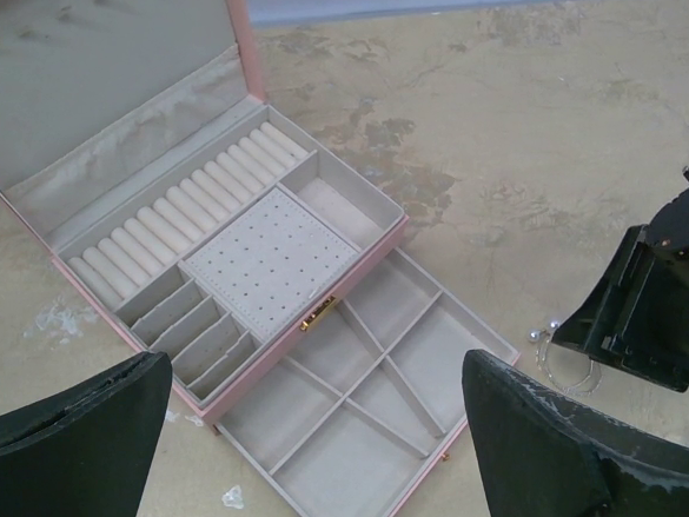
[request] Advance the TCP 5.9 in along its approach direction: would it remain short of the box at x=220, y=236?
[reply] yes
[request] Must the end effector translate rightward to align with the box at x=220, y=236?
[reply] no
